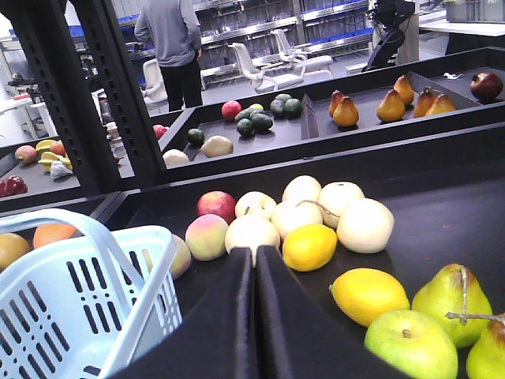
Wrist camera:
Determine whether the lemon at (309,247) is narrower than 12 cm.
yep
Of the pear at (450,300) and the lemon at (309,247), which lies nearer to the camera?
Should be the pear.
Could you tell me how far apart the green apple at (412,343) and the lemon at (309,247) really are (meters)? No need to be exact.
It's about 0.22 m.
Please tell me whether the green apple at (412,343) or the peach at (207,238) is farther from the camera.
The peach is farther.
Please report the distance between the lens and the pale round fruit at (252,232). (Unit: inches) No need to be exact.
The pale round fruit at (252,232) sits about 23 in away.
